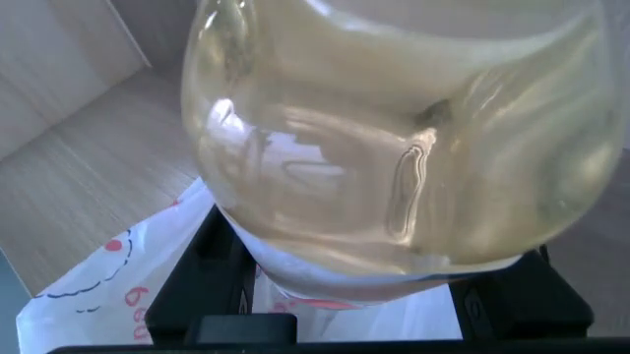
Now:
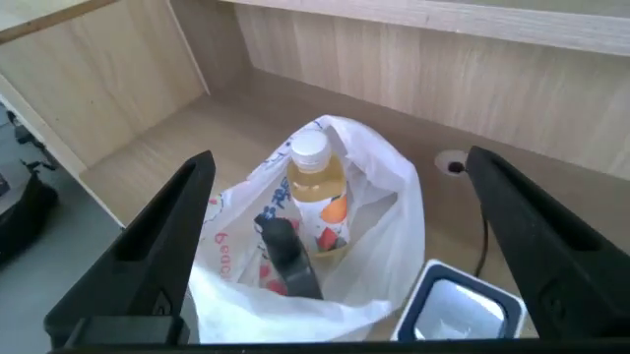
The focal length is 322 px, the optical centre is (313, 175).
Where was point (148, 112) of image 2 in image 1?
[64, 96]
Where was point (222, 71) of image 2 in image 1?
[167, 38]
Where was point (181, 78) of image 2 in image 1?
[108, 48]
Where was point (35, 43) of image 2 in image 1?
out of view
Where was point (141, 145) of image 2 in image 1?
[56, 141]
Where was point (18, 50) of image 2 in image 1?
out of view
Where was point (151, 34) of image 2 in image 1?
out of view
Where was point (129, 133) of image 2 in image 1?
[40, 125]
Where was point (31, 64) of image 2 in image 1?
out of view
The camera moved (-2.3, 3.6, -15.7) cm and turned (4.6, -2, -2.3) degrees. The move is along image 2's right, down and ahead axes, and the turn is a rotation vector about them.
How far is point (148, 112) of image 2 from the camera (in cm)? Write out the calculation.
Same point in image 1: (64, 96)
Lens distortion: small
Corrected for the turn = (64, 96) rotated by (-4.6, 2, 2.3) degrees = (88, 115)
Parallax in x = 88 - 148 = -60 px
Pixels from centre = 88 - 313 = -225 px
Depth = (focal length * move right - pixels from centre * move ahead) / parallax = (322 * (-2.3) - (-225) * (-15.7)) / (-60) = (-740.6 - 3532.5) / (-60) = -4273.1 / (-60) = 71.2 cm
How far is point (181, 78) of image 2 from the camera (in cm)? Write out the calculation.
Same point in image 1: (108, 48)
Lens distortion: small
Corrected for the turn = (108, 48) rotated by (-4.6, 2, 2.3) degrees = (133, 72)
Parallax in x = 133 - 181 = -48 px
Pixels from centre = 133 - 313 = -180 px
Depth = (focal length * move right - pixels from centre * move ahead) / parallax = (322 * (-2.3) - (-180) * (-15.7)) / (-48) = (-740.6 - 2826) / (-48) = -3566.6 / (-48) = 74.3 cm
